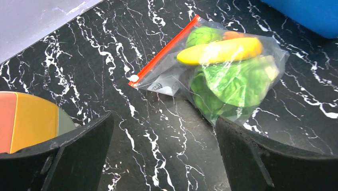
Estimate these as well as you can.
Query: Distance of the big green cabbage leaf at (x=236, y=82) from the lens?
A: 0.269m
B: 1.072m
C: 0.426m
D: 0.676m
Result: A
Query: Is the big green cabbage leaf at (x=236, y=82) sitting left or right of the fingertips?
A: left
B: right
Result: B
